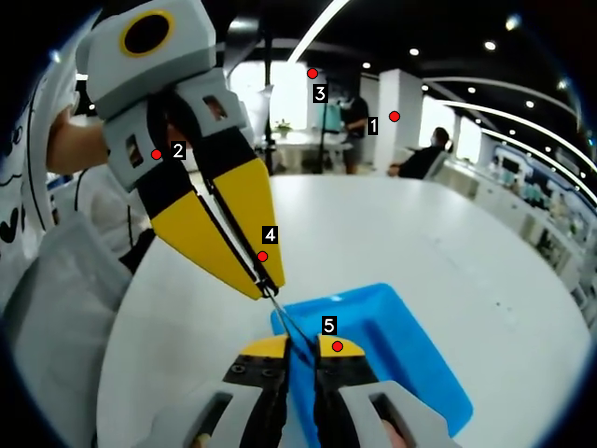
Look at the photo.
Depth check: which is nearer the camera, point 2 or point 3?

point 2

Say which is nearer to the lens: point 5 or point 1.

point 5

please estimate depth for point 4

6.9 cm

